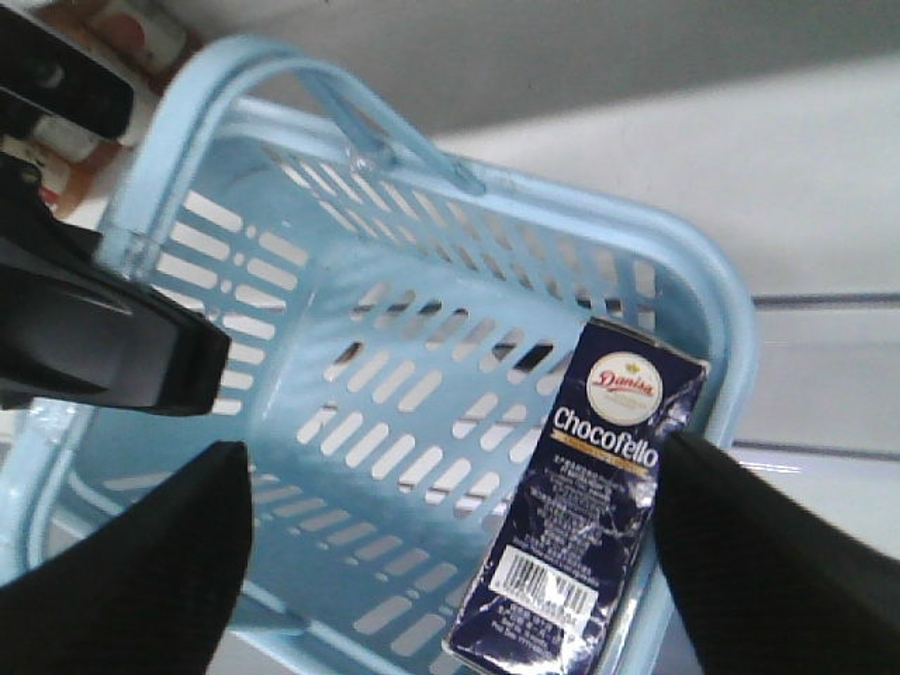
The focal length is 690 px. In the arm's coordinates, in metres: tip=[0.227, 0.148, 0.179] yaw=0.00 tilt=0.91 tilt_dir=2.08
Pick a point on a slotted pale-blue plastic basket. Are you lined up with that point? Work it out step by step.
Slotted pale-blue plastic basket: at (404, 288)
Going straight down, the gripper lands at: (643, 541)
Offset right in the picture ~ -0.159 m
Offset up in the picture ~ 0.158 m
Picture right, in the arm's axes = (cos(yaw), sin(yaw)) = (cos(0.00), sin(0.00)) = (1.000, 0.000)
Picture up, in the arm's axes = (-sin(yaw), cos(yaw)) = (0.000, 1.000)
Move = offset right * picture right + offset up * picture up = -0.159 * (1.000, 0.000) + 0.158 * (0.000, 1.000) = (-0.159, 0.158) m
New position = tip + move = (0.227, 0.148) + (-0.159, 0.158) = (0.068, 0.306) m
Distance to move = sqrt((-0.159)**2 + 0.158**2) = 0.224 m
Lined up (within 0.02 m)? 0.224 >= 0.02, so no
